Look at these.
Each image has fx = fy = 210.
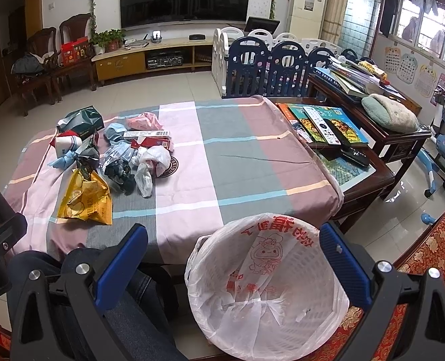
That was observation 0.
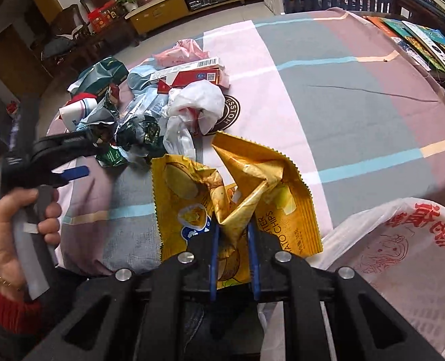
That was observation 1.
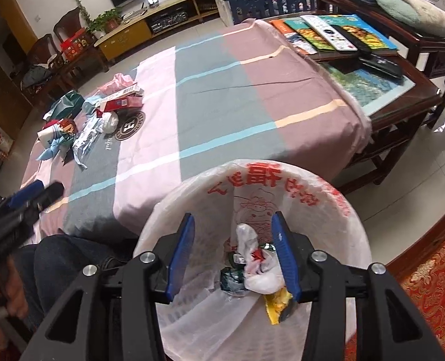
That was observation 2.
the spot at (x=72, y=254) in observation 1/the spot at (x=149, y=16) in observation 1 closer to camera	The spot at (x=72, y=254) in observation 1.
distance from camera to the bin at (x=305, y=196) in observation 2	0.243m.
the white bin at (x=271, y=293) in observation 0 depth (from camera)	0.464m.
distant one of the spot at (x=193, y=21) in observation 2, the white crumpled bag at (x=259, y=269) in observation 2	The spot at (x=193, y=21) in observation 2.
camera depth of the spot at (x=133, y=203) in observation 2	0.297m.
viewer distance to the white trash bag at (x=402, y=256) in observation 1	0.189m.
